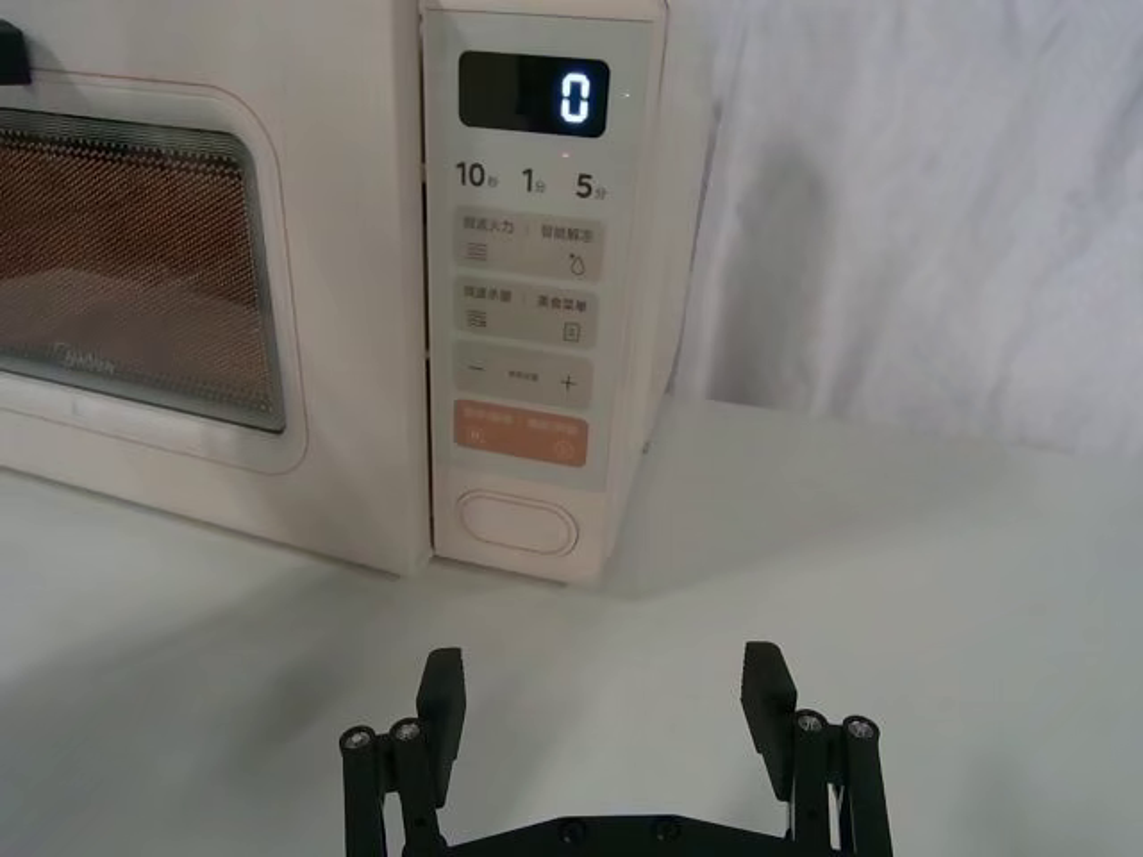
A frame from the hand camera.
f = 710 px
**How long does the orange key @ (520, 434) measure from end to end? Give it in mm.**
End to end, the orange key @ (520, 434) spans about 58 millimeters.

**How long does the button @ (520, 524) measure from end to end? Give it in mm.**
End to end, the button @ (520, 524) spans about 56 millimeters.

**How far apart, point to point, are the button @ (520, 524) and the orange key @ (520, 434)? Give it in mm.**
In the real scene, the button @ (520, 524) and the orange key @ (520, 434) are separated by 46 millimeters, point to point.

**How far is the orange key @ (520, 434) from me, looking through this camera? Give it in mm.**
The photo places the orange key @ (520, 434) at a depth of 297 millimeters.

